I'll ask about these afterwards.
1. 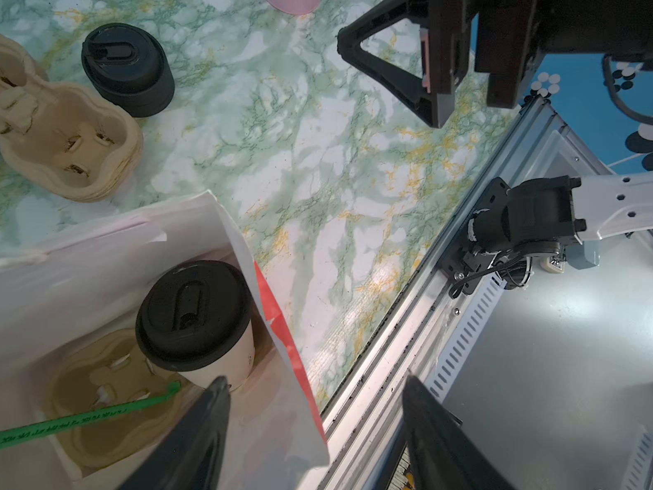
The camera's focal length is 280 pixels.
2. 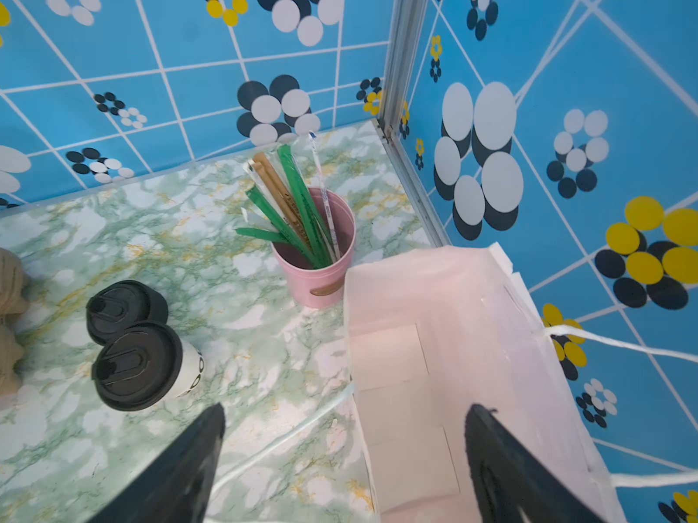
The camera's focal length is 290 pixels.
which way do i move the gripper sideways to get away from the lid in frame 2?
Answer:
right
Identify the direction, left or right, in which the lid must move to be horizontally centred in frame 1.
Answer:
right
